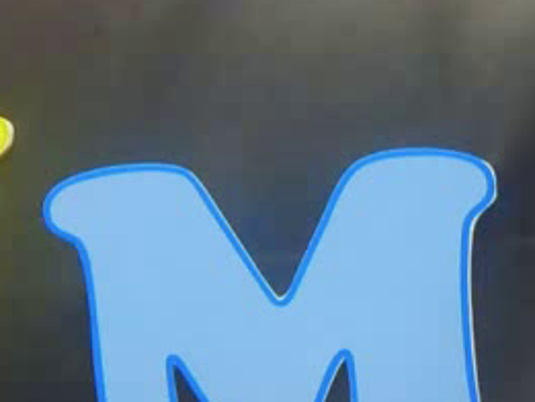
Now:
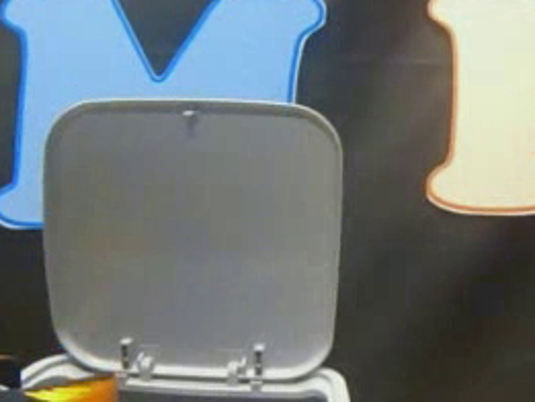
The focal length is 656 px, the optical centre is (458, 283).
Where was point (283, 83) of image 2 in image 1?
[456, 289]
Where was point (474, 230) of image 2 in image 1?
out of view
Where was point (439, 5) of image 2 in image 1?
out of view
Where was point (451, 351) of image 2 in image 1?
out of view
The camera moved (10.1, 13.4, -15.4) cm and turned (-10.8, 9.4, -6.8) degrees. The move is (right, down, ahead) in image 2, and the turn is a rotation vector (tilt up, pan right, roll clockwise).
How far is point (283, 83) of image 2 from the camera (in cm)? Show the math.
In image 1: (456, 289)
Lens distortion: too large to triangulate
Depth ≈ 63.1 cm
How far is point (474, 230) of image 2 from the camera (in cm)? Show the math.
In image 1: out of view, so can't triangulate
Depth ≈ 70.5 cm
